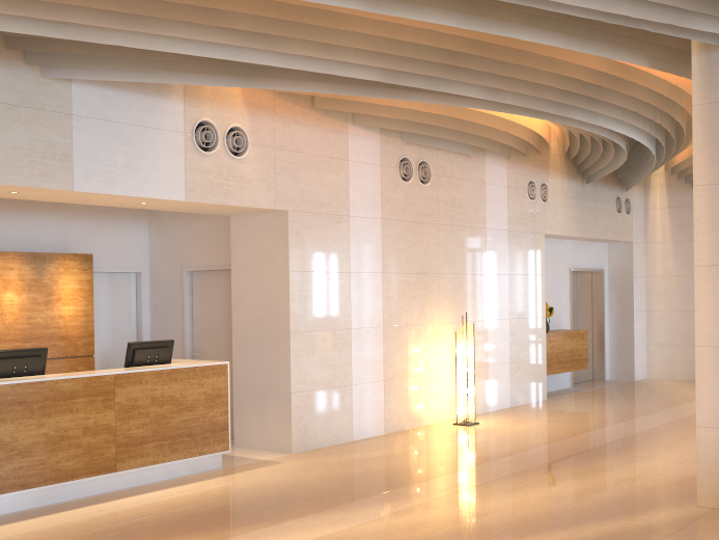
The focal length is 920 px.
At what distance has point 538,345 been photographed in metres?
14.1

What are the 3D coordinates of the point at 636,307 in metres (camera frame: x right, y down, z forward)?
(5.21, 0.71, 17.10)

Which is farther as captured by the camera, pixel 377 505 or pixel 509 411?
pixel 509 411

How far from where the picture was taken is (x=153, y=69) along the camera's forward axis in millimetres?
7805

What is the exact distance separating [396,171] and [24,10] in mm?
5790

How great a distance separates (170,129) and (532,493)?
4.65 m

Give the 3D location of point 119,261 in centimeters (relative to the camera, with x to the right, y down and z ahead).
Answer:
(-291, -10, 1133)

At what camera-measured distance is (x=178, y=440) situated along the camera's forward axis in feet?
28.4

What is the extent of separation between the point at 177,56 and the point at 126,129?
3.02 feet

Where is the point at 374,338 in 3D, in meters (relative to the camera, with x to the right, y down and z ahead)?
(0.17, 0.81, 10.95)

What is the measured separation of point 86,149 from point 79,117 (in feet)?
0.87

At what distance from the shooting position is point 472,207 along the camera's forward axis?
12.7 m

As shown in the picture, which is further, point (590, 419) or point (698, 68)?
point (590, 419)

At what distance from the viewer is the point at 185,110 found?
884cm

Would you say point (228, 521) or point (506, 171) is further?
point (506, 171)

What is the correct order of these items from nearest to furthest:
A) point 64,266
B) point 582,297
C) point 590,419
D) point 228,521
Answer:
1. point 228,521
2. point 64,266
3. point 590,419
4. point 582,297

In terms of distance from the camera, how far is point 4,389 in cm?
733

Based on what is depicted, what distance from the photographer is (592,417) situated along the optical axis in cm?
1210

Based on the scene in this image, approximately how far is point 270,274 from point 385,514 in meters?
3.72

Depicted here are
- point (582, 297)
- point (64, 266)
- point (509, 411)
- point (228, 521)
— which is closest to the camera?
point (228, 521)

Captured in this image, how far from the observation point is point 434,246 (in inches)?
472

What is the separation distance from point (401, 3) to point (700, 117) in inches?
104

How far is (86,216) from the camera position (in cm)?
1100
